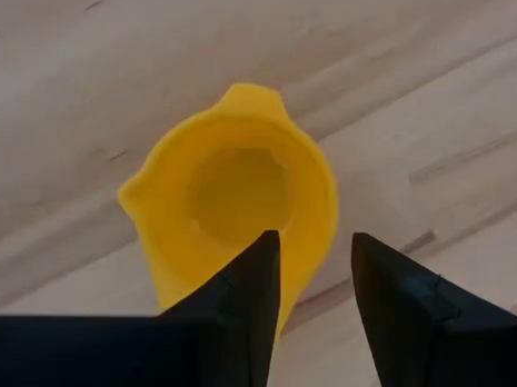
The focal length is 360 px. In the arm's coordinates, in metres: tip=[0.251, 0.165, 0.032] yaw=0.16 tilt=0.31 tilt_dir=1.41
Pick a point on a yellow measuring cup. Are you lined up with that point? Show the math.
Yellow measuring cup: at (235, 180)
Where the gripper would land: (310, 237)
Error right in the picture ≈ -0.028 m
Error up in the picture ≈ 0.022 m
Picture right, in the arm's axes = (cos(yaw), sin(yaw)) = (cos(0.16), sin(0.16)) = (0.987, 0.159)
Picture up, in the arm's axes = (-sin(yaw), cos(yaw)) = (-0.159, 0.987)
Move = error right * picture right + error up * picture up = -0.028 * (0.987, 0.159) + 0.022 * (-0.159, 0.987) = (-0.031, 0.017) m
Goal = tip + move = (0.251, 0.165) + (-0.031, 0.017) = (0.220, 0.182) m
Length of the move = sqrt((-0.031)^2 + 0.017^2) = 0.035 m
Lined up (within 0.02 m)? 0.035 >= 0.02, so no
